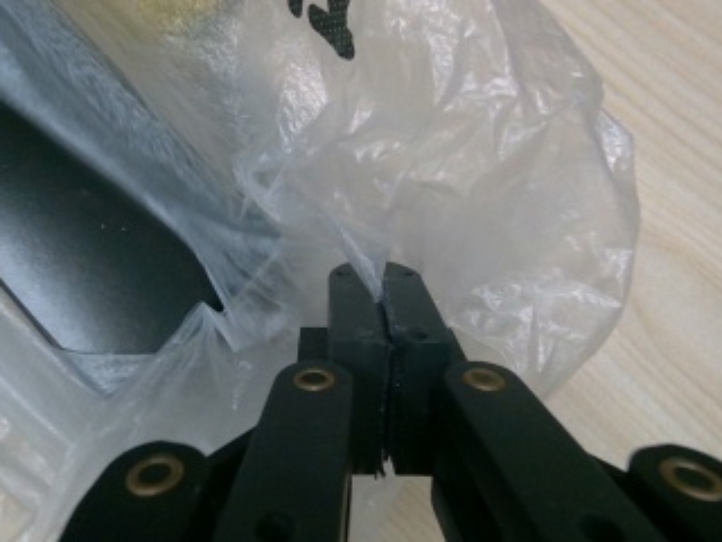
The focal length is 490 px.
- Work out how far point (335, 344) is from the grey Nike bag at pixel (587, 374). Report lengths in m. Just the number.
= Not in this picture
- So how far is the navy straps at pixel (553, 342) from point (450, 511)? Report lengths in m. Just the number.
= No navy straps in view
- How much distance separates the camera from point (375, 371)? Report lengths in m. Just the number.
= 0.080
- bag visible?
= Yes
